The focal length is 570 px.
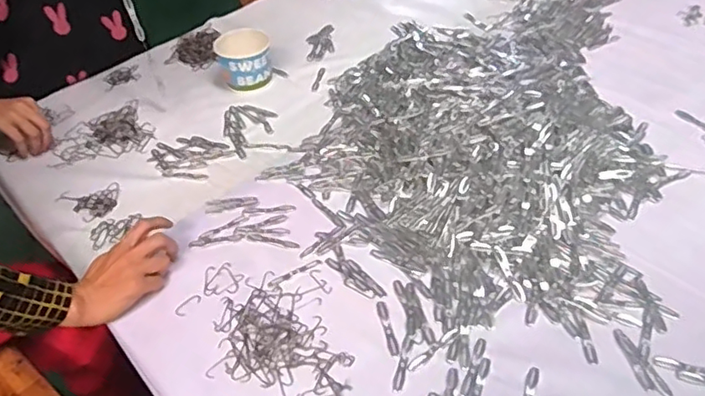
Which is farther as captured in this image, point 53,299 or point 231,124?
point 231,124

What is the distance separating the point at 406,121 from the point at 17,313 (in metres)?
0.54

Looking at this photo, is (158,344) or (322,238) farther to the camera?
(322,238)

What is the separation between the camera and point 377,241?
710 mm

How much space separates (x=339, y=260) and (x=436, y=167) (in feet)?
0.59

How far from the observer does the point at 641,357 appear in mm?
580

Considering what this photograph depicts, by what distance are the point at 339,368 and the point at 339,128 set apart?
15.78 inches

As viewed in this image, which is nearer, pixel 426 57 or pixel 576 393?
pixel 576 393

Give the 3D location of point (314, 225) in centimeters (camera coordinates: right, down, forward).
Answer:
(-5.0, 3.6, 73.8)

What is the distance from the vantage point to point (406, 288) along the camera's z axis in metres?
0.66

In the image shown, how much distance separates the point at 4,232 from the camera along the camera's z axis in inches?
70.37

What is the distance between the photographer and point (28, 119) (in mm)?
848

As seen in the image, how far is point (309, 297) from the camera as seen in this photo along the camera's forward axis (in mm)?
657

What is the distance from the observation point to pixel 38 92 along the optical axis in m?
1.00

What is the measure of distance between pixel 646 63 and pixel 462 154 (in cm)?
42.9

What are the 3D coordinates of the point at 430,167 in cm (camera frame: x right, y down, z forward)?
(10.1, -4.0, 75.4)

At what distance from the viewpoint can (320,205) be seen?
0.77 metres

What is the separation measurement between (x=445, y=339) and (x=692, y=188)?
39.6 centimetres

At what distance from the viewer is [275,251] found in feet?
2.34

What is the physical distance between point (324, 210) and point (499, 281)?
242mm

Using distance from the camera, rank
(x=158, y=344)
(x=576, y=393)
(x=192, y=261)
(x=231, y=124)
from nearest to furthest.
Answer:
(x=576, y=393) < (x=158, y=344) < (x=192, y=261) < (x=231, y=124)

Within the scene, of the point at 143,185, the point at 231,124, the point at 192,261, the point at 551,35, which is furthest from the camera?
the point at 551,35

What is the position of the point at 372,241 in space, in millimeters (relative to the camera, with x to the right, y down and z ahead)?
(25, 54, 711)
